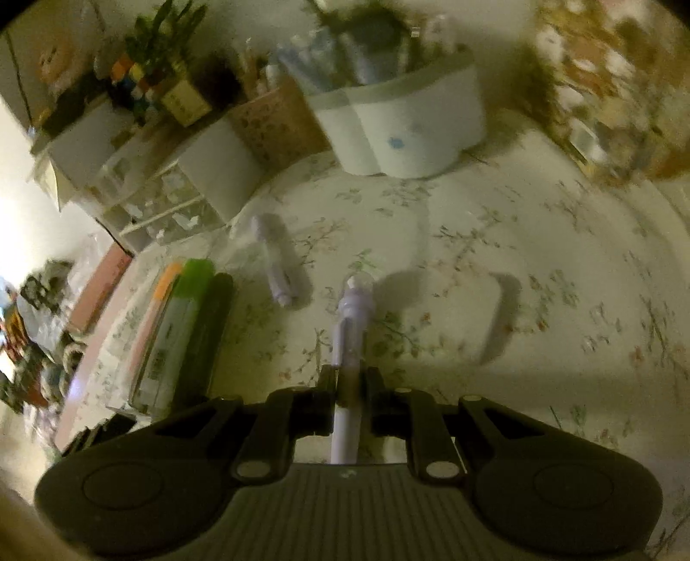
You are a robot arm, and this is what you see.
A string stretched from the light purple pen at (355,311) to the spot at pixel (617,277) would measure 149 mm.
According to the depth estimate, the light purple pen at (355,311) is 168 mm from the camera.
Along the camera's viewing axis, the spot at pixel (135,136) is 257 mm out.
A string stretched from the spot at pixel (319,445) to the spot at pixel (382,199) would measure 185 mm.
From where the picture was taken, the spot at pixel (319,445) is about 150 mm away.
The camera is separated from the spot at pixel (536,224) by 174 mm.
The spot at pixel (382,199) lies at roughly 245 mm from the camera.
